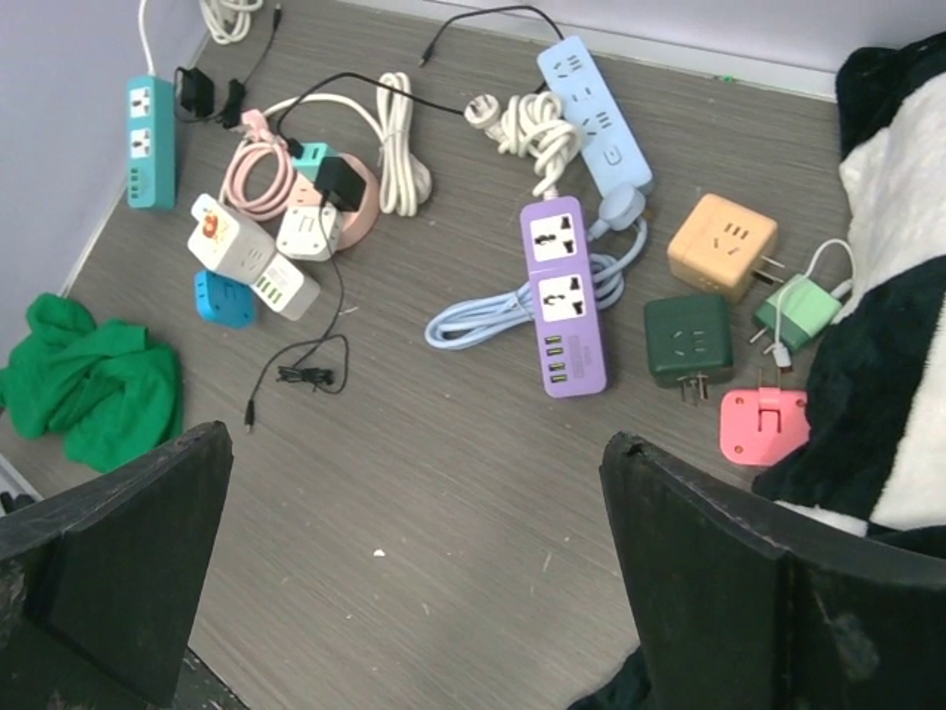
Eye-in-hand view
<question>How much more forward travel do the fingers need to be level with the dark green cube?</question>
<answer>About 0.239 meters.</answer>
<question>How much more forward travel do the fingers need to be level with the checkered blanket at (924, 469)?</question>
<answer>About 0.066 meters.</answer>
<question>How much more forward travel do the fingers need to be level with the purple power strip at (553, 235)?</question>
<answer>About 0.325 meters.</answer>
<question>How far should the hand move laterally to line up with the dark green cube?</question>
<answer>Right by 0.195 meters.</answer>
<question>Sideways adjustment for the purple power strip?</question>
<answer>Right by 0.106 meters.</answer>
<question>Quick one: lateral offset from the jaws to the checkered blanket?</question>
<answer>Right by 0.231 meters.</answer>
